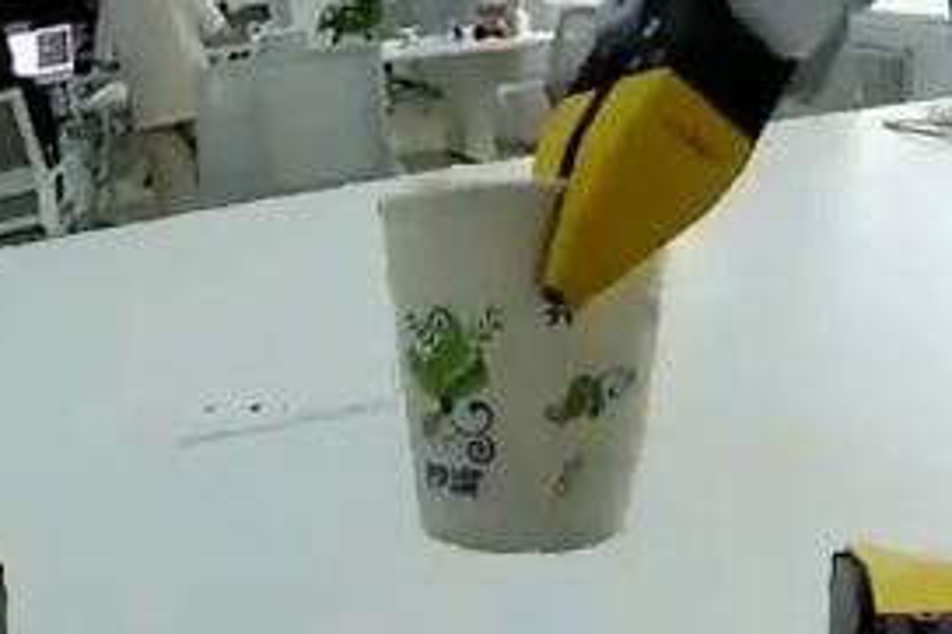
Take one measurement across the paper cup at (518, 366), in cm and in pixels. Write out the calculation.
Real span ≈ 5.6 cm
Edge pixels: (400, 366), (652, 366)
Span in pixels = 652 - 400 = 252 px
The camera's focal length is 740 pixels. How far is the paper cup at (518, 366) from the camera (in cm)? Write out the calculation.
Distance from the camera = focal length · real span / span in pixels = 740 · 5.6 / 252 = 16.4 cm
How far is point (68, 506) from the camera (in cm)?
41.4
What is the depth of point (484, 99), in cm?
372.2
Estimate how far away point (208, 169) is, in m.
1.644
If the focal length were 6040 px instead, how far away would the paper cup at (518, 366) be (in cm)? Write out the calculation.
Distance from the camera = focal length · real span / span in pixels = 6040 · 5.6 / 252 = 134.2 cm
